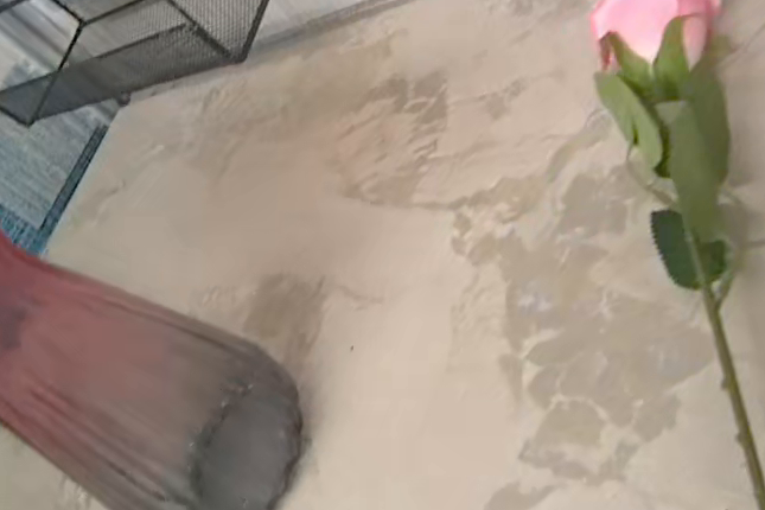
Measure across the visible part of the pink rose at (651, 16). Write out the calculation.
Real span ≈ 6.0 cm
Edges: (589, 20), (718, 13)
Span in the image = √((718 - 589)² + (20 - 13)²) = 129 px
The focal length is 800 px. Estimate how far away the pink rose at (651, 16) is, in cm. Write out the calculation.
Depth = focal length × real span / span in the image = 800 × 6.0 / 129 = 37.2 cm
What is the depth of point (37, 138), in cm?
87.5
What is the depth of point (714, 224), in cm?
30.6
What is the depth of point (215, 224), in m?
0.61
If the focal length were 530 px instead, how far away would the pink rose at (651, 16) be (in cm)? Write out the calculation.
Depth = focal length × real span / span in the image = 530 × 6.0 / 129 = 24.7 cm
